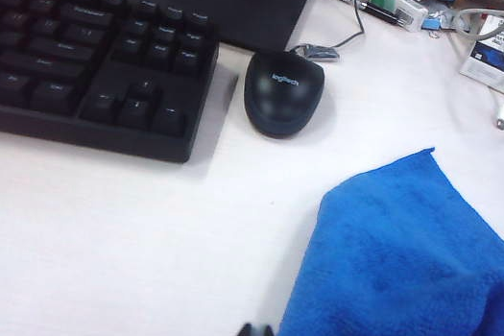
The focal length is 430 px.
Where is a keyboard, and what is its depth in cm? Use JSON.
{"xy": [93, 68], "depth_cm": 28.3}
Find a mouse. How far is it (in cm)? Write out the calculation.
Position in the image: (285, 83)
Edge pixels: (244, 94), (322, 94)
Size in pixels = 322 − 244 = 78 px
Physical size ≈ 6.0 cm
Depth = focal length × physical size ÷ size in pixels = 430 × 6.0 ÷ 78 = 33.1 cm
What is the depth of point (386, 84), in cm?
43.2
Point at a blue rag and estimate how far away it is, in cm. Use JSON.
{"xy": [411, 294], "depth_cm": 18.5}
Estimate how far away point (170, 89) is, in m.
0.29
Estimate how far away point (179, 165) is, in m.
0.28
